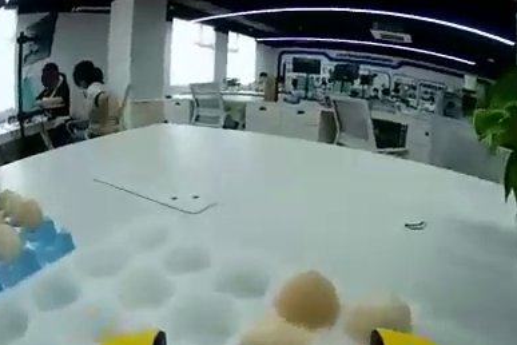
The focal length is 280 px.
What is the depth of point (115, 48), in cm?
350.7
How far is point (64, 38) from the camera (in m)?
3.11
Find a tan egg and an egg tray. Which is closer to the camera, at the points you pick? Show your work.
Tan egg: pixel (307, 300), depth ~ 17.2 cm
Egg tray: pixel (48, 242), depth ~ 23.3 cm
Compare the depths: 17.2 < 23.3
Closer to the camera: tan egg
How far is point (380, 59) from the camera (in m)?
5.07
